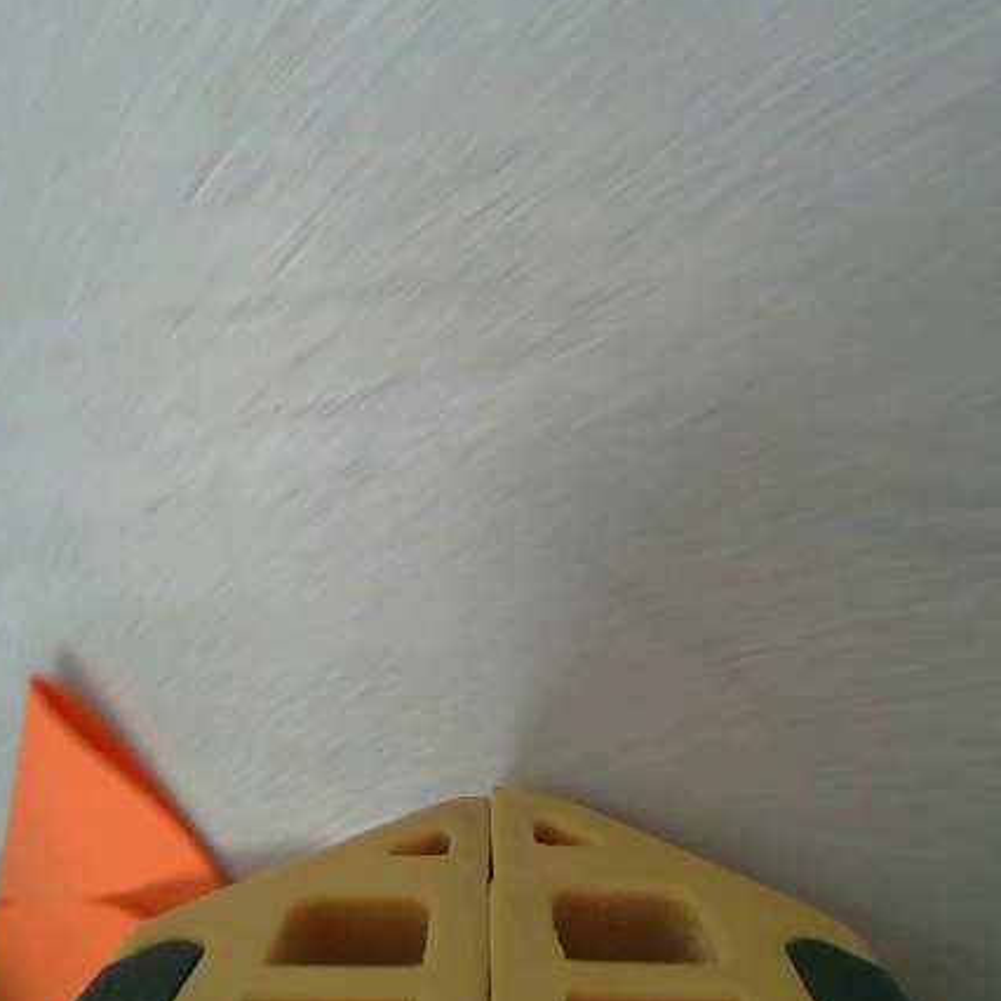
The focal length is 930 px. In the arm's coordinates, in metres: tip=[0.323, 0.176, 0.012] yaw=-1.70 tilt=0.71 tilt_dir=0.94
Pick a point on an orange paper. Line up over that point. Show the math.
Orange paper: at (102, 854)
Spot straight below the gripper: (506, 829)
Offset right in the picture ~ -0.079 m
Offset up in the picture ~ -0.029 m
Picture right, in the arm's axes = (cos(yaw), sin(yaw)) = (cos(-1.70), sin(-1.70)) = (-0.129, -0.992)
Picture up, in the arm's axes = (-sin(yaw), cos(yaw)) = (0.992, -0.129)
Move = offset right * picture right + offset up * picture up = -0.079 * (-0.129, -0.992) + (-0.029) * (0.992, -0.129) = (-0.019, 0.082) m
New position = tip + move = (0.323, 0.176) + (-0.019, 0.082) = (0.304, 0.258) m
Length of the move = sqrt((-0.019)**2 + 0.082**2) = 0.084 m
Lined up before moving (within 0.02 m)? 0.084 >= 0.02, so no
